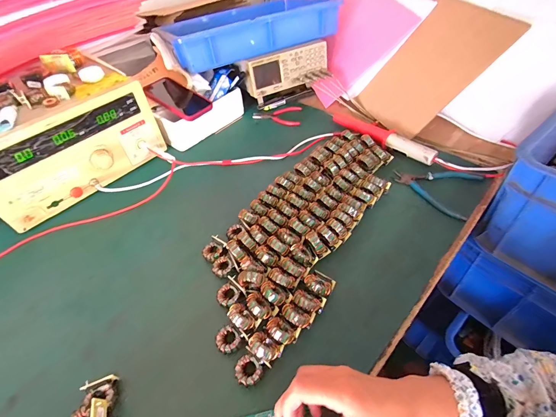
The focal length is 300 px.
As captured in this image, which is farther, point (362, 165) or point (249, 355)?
point (362, 165)

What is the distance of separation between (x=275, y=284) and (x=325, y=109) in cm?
51.6

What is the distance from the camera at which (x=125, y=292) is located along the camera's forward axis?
449 mm

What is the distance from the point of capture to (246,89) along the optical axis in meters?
0.763

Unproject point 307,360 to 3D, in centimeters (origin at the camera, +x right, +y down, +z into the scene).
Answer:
(3.7, 18.9, 36.7)

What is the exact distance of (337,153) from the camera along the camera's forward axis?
588 mm

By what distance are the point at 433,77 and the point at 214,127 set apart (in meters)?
0.652

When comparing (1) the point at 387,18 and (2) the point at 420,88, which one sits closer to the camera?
(1) the point at 387,18

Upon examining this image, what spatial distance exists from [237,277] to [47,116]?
421 mm

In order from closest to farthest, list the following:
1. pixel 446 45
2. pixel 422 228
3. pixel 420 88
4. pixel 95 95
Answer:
pixel 422 228, pixel 95 95, pixel 446 45, pixel 420 88

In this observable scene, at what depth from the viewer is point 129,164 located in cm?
62.6

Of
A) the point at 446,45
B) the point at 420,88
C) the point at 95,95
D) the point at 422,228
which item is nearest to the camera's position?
the point at 422,228

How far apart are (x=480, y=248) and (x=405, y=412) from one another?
370 millimetres

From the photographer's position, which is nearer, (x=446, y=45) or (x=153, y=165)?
(x=153, y=165)

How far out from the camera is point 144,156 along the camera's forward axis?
0.634 m

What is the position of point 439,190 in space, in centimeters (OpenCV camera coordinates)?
(29.2, -3.3, 53.6)

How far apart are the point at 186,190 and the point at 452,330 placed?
0.631 m

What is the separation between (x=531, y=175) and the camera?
40.2 cm

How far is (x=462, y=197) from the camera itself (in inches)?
20.74

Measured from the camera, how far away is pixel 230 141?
2.293 feet

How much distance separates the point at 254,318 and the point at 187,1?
1.439 metres

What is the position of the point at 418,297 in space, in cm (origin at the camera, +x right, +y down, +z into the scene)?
(19.4, 12.3, 40.8)

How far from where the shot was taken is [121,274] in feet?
1.542
